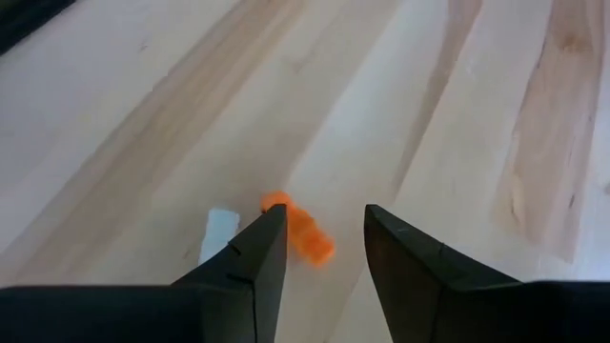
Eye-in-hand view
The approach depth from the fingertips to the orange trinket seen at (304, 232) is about 1.3 cm.
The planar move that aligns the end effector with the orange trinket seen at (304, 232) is 1.0 cm to the left and 1.2 cm down.
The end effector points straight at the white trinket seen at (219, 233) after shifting 4.0 cm to the left and 0.5 cm down.
